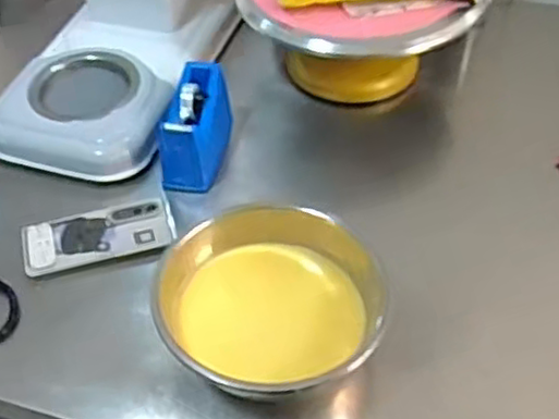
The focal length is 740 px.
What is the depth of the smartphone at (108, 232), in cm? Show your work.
Opposite edges: (22, 254), (174, 219)
True size across the view ≈ 17.2 cm
Apparent size = √((174 - 22)² + (254 - 219)²) = 156 px
Distance from the camera = focal length · true size / apparent size = 740 · 17.2 / 156 = 81.6 cm
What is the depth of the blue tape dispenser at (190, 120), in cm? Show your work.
Opposite edges: (213, 61), (180, 192)
True size across the view ≈ 15.8 cm
Apparent size = √((213 - 180)² + (192 - 61)²) = 135 px
Distance from the camera = focal length · true size / apparent size = 740 · 15.8 / 135 = 86.6 cm
